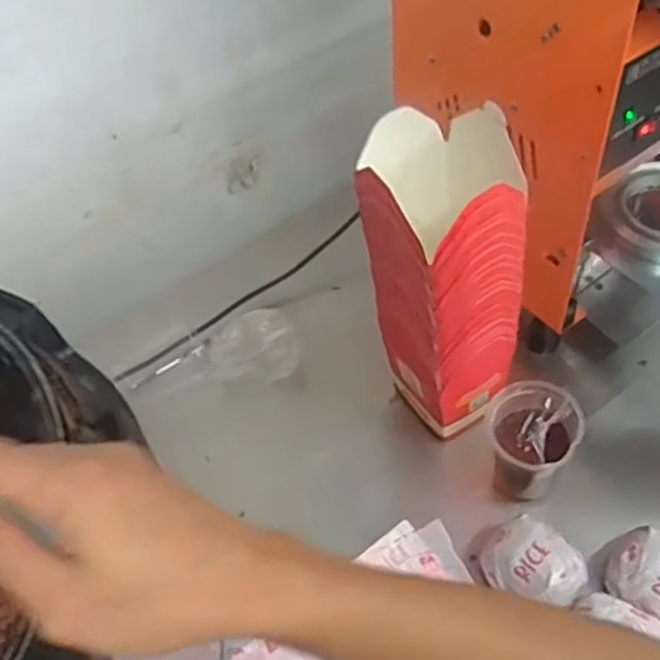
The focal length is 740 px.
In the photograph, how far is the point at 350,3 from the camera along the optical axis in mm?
992

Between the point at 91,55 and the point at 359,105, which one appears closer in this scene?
the point at 91,55

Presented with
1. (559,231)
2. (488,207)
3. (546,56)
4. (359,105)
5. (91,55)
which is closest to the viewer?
(488,207)

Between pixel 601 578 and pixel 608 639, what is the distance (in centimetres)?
33.9

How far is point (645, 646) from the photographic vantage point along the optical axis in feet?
1.178

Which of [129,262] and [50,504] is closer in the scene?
[50,504]

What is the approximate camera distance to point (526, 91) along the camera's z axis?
0.623 m

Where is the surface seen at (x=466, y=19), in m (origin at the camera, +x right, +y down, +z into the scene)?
(0.121, -0.276, 0.644)

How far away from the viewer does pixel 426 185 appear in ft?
2.021

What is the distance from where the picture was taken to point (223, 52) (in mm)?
995

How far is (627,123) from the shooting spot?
0.592 metres

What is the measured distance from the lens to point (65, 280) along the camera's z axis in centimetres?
97.3

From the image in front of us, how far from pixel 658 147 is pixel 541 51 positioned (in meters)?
0.191

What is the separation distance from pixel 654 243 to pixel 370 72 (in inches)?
20.47

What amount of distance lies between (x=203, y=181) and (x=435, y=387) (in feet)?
1.874

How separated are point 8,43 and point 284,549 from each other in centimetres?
70.8

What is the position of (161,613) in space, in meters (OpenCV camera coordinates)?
(-0.064, 0.108, 0.289)

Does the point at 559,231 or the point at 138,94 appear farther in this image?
the point at 138,94

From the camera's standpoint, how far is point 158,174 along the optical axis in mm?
1044

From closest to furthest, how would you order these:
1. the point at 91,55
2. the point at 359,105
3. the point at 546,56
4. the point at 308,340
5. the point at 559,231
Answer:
the point at 546,56 → the point at 559,231 → the point at 91,55 → the point at 308,340 → the point at 359,105

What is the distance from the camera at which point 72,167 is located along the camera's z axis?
0.925 m

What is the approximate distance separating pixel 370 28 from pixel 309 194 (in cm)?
27.0

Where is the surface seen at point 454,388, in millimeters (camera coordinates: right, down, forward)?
(115, 53, 678)
